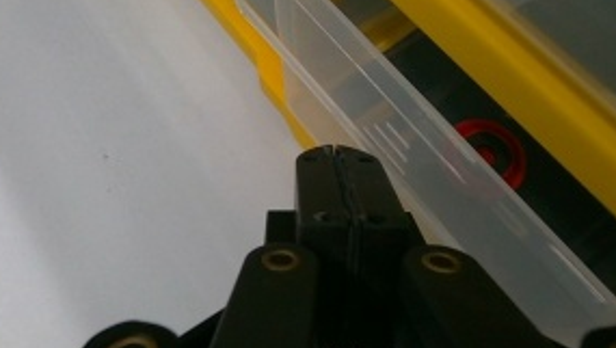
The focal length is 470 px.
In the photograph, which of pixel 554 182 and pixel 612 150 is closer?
pixel 612 150

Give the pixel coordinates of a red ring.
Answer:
[491,148]

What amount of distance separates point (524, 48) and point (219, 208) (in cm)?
14.0

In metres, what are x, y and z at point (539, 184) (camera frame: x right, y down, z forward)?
(0.089, 0.004, 0.185)

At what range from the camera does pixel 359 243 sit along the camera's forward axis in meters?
0.080

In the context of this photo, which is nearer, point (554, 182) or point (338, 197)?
point (338, 197)

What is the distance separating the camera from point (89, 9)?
22.9 centimetres

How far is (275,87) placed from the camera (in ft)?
0.610

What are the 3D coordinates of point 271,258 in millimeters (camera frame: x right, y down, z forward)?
(-6, 13, 76)

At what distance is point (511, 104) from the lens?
0.085 metres

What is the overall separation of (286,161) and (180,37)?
0.084 metres

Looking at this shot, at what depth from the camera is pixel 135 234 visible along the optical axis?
0.190 meters

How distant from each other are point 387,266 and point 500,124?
130 millimetres

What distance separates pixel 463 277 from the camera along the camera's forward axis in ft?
0.231

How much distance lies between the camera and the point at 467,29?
83 mm

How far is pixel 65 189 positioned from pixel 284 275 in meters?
0.161

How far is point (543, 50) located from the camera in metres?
0.078
